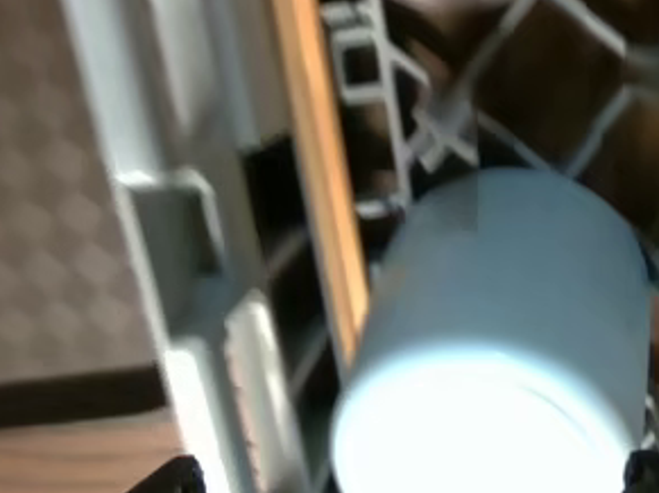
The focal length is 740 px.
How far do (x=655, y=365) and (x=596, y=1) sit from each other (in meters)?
0.112

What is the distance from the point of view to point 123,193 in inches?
5.24

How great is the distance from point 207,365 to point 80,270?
0.125 metres

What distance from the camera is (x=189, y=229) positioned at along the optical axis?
151 mm

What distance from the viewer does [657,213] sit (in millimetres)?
212

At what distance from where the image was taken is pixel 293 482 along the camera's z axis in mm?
182

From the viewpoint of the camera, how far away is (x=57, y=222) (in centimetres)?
24.7

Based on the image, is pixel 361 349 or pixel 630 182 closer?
pixel 361 349

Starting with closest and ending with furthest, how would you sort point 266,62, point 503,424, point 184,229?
point 503,424 < point 184,229 < point 266,62

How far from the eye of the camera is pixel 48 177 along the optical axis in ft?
0.798

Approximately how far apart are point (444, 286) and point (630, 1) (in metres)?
0.107

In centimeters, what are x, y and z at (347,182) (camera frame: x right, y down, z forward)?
(0.5, -1.8, 20.2)

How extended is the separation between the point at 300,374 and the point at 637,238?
101 millimetres

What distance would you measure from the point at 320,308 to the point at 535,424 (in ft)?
0.347

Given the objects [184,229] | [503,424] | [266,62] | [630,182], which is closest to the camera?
[503,424]

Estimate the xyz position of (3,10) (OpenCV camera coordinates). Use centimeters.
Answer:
(-9.7, -7.1, 23.0)

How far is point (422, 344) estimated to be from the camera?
5.19 inches

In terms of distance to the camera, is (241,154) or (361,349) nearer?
(361,349)

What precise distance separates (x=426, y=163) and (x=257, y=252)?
0.058 metres

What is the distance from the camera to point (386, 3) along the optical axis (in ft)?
0.650

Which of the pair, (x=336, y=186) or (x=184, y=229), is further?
(x=336, y=186)

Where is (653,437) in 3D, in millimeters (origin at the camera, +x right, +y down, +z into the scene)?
(97, 57, 211)

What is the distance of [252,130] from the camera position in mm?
172
